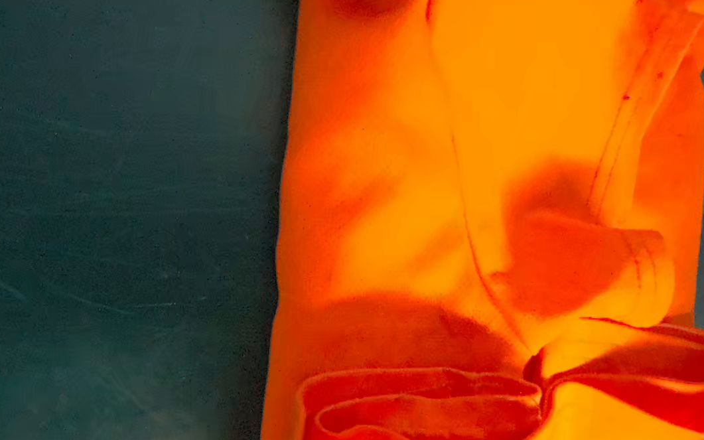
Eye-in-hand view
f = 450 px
The depth of the surface at [148, 253] is 142 mm.
The photo places the surface at [91, 95] at a depth of 138 mm.
Along the camera's viewing axis, the surface at [535, 93] is 173 mm out.
From the viewpoint, the surface at [686, 393] is farther than the surface at [39, 64] by approximately 36 mm.
